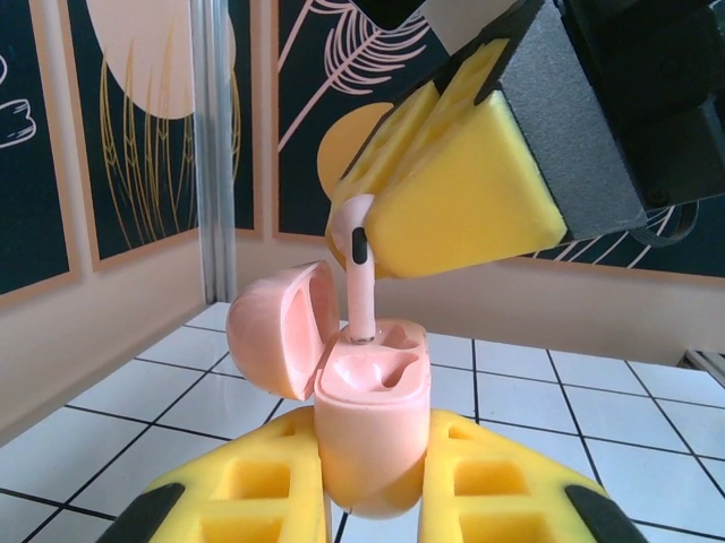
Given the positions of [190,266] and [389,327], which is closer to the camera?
[389,327]

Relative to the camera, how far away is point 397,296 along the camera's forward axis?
2.337ft

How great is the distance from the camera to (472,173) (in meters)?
0.088

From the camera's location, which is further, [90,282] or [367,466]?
[90,282]

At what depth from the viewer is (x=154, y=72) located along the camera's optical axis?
0.573m

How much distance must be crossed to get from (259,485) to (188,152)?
0.676m

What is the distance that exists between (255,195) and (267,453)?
27.02 inches

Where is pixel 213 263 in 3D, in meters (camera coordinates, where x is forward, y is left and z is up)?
(0.741, 0.243, 0.018)

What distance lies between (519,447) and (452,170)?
0.052 m

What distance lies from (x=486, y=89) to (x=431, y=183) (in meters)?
0.021

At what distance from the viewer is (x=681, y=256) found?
24.02 inches

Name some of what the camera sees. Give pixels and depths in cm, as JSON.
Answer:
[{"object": "charging case", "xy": [372, 413], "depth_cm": 6.8}]

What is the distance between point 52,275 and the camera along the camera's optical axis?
45.8 centimetres

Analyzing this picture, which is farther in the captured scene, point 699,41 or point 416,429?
point 699,41

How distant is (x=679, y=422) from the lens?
46.7cm

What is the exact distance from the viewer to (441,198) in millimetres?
89

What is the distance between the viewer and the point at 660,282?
2.050ft

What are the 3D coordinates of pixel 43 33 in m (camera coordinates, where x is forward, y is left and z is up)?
(0.420, 0.300, 0.228)
